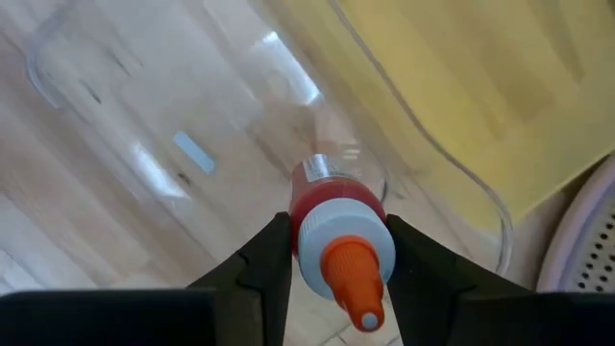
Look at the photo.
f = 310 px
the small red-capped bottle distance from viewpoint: 8.1 centimeters
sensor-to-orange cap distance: 7.6 centimeters
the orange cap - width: 1.2 centimeters
